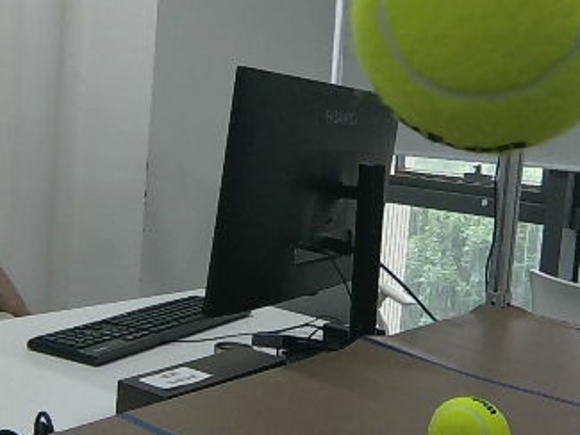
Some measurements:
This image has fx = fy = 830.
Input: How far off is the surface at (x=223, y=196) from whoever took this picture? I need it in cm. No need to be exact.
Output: I'd estimate 102 centimetres.
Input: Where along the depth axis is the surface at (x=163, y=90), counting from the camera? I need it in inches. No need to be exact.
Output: About 95 inches from the camera.
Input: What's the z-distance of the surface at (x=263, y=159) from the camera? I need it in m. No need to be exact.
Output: Depth: 1.07 metres.
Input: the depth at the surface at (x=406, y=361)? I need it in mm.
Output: The surface at (x=406, y=361) sits about 1018 millimetres away.
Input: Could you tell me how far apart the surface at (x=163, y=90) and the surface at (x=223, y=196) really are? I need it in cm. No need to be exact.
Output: 148 centimetres
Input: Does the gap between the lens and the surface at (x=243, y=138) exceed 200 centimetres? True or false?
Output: False
